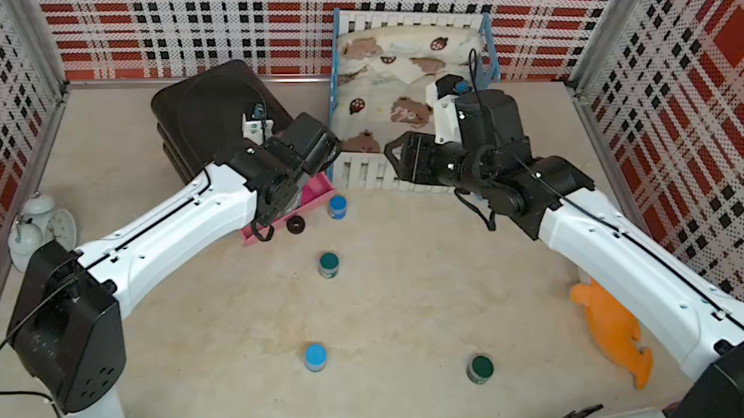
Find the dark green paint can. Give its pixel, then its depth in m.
(479, 370), 0.816 m
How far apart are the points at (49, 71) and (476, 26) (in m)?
0.903
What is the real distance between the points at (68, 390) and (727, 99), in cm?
98.3
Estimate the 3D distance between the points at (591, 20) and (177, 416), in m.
1.073
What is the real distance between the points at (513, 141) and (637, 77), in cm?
65.0
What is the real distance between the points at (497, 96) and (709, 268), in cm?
58.2
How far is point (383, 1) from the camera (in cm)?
114.3
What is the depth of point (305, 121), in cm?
66.3
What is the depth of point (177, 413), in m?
0.813
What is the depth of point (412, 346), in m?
0.874
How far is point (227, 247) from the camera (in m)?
0.980
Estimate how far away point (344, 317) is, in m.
0.895
